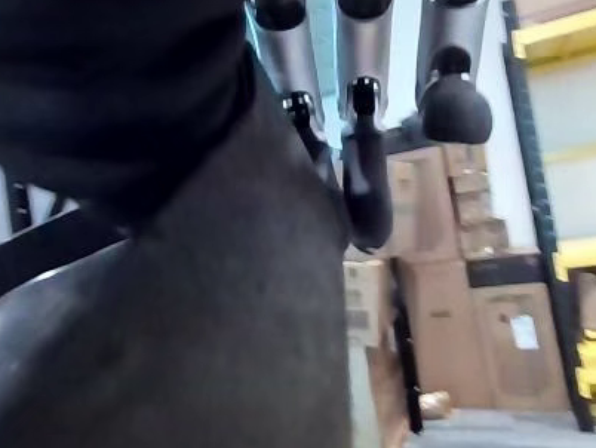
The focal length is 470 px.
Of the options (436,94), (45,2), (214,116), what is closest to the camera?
(45,2)

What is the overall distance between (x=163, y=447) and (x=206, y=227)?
3.9 centimetres

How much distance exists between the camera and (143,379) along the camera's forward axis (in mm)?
81

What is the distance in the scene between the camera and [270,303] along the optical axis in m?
0.098

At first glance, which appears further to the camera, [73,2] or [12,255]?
[12,255]

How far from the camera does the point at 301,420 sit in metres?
0.102

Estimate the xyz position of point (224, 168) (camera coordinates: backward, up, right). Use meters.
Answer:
(-0.080, 0.009, -0.012)

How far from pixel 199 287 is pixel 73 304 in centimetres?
2.4

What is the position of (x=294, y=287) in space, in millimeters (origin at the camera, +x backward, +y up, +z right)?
(-99, -13, -1)

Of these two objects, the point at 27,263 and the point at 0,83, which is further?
the point at 27,263

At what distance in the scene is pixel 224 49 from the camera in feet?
0.222

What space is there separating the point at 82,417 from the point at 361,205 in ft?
0.292

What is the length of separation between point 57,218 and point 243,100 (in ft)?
0.277

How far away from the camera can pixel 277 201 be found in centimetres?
9.1

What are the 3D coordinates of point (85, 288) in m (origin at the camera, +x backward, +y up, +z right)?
(-0.066, -0.009, -0.030)

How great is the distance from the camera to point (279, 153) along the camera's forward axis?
0.092 m

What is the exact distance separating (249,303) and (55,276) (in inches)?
1.50

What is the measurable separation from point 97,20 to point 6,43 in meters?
0.011

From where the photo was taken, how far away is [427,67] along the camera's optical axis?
0.124 metres

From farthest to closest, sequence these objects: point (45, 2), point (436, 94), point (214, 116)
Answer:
point (436, 94)
point (214, 116)
point (45, 2)

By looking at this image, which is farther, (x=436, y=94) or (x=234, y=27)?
(x=436, y=94)

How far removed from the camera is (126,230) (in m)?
0.073

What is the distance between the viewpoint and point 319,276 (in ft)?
0.339
